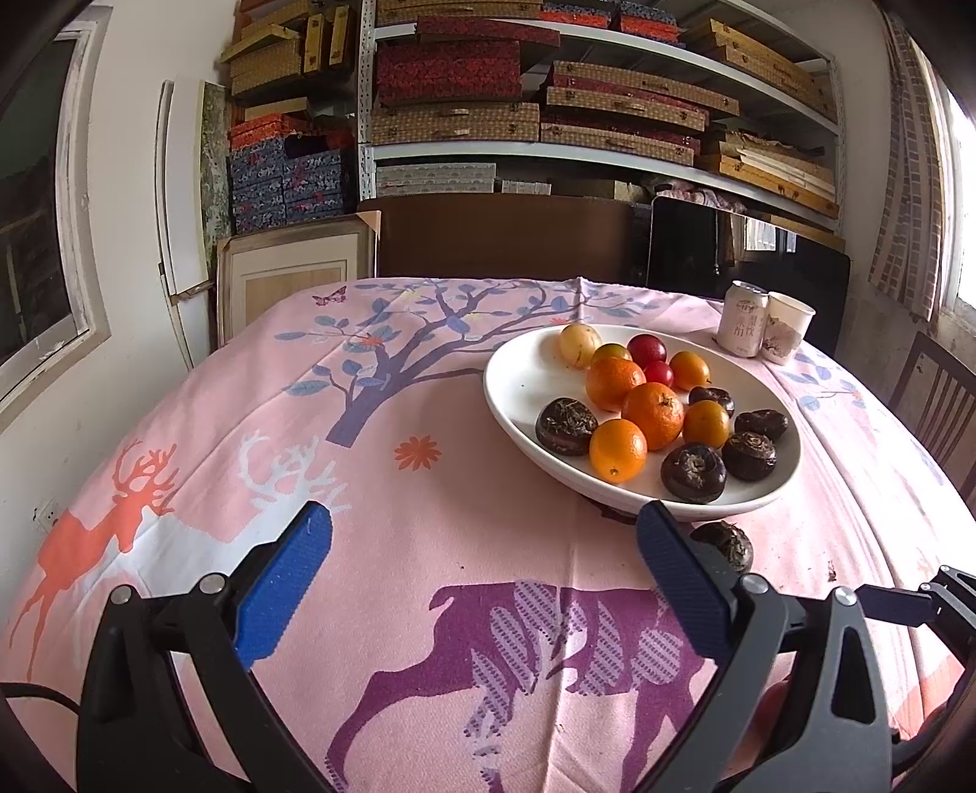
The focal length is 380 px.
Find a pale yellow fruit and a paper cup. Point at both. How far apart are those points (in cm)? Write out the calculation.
Pale yellow fruit: pixel (577, 340), depth ~ 32.9 cm
Paper cup: pixel (787, 318), depth ~ 35.2 cm
Offset in the image plane ~ 30.6 cm
Depth offset = 35.2 - 32.9 = 2.3 cm
Distance = sqrt(offset in the image plane**2 + depth offset**2) = sqrt(30.6**2 + 2.3**2) = 30.7 cm
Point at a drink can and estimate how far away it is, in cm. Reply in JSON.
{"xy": [743, 312], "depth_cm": 37.9}
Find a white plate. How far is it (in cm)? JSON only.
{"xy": [526, 373], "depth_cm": 32.3}
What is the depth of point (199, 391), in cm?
29.2
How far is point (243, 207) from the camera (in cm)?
110.7
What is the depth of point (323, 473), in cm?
23.0
